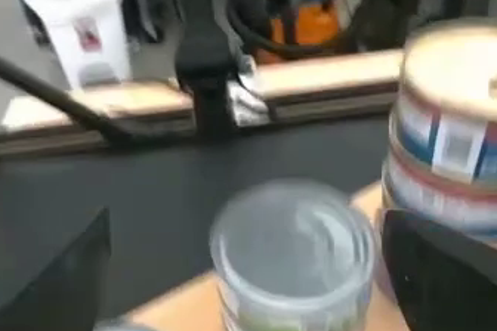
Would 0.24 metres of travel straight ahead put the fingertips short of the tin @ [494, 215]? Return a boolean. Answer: false
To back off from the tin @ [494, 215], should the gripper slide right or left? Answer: left
